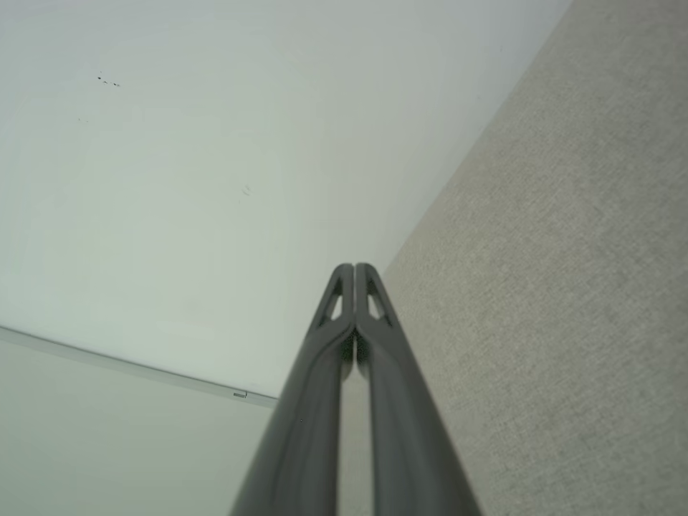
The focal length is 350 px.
Depth estimate for point column 514, row 312, please. I need it in centimeters. Answer in a sentence.
It's about 23.1 centimetres away.
Tell me the distance between point column 204, row 87 and point column 249, row 360. I need it in centimeters. Tell me briefly.
Looks like 67.4 centimetres.
Tell me: point column 642, row 135 or point column 249, row 360, which is nearer the camera? Answer in a sentence.
That's point column 642, row 135.
What's the length of the vector from point column 596, row 108 to point column 514, row 312 in centimeters? Tell me briefly.
approx 14.8 centimetres
depth of point column 385, row 97
I need it in centimeters. Tell me briefly.
Estimated at 53.9 centimetres.
Give me the range from the camera to point column 596, row 108. I need it in centimeters. Tell me briefly.
Depth: 22.7 centimetres.
